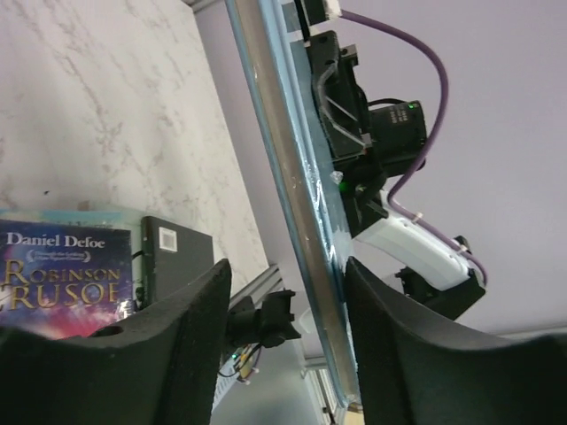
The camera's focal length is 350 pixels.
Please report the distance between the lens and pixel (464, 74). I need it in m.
Approximately 0.755 metres.

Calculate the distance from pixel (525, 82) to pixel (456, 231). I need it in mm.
~344 millimetres

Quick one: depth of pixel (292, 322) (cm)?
61.0 centimetres, roughly.

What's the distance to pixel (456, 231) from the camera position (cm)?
It's about 80.1 centimetres away.

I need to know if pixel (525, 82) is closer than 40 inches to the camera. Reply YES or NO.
YES.

